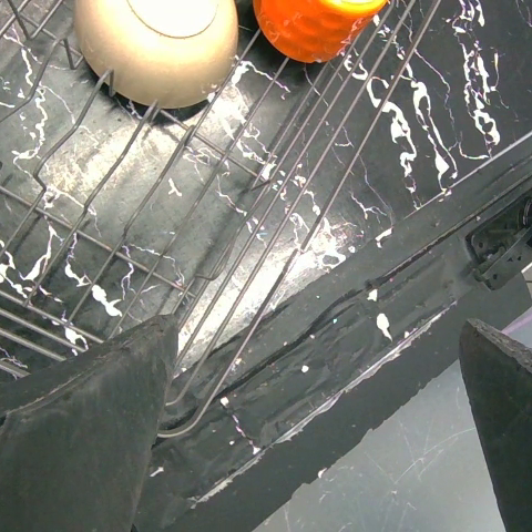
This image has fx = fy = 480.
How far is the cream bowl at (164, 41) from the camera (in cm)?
32.3
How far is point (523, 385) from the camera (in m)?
0.101
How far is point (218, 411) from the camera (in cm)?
41.4
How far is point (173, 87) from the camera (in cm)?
32.9
